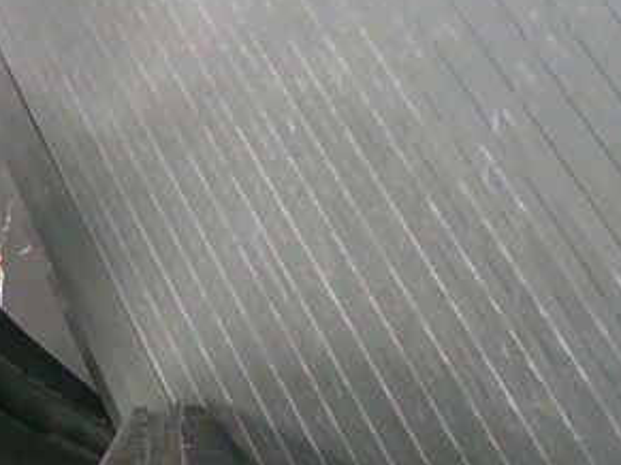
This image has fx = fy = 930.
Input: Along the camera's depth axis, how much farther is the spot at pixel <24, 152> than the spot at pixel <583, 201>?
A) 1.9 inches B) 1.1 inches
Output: A) 1.9 inches
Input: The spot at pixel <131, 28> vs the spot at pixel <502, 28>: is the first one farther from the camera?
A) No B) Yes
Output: B) Yes
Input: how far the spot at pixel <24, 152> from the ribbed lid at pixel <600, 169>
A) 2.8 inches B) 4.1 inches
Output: B) 4.1 inches
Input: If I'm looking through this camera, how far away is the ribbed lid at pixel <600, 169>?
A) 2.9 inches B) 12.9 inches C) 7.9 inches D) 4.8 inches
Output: D) 4.8 inches
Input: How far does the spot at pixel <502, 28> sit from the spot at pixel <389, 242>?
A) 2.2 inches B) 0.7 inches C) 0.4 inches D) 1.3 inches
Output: D) 1.3 inches
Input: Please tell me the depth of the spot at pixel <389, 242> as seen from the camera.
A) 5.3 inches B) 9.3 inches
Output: A) 5.3 inches
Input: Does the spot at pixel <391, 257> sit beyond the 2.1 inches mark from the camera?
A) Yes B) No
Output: A) Yes
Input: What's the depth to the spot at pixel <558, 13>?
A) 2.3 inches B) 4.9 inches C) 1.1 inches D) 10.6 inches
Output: B) 4.9 inches
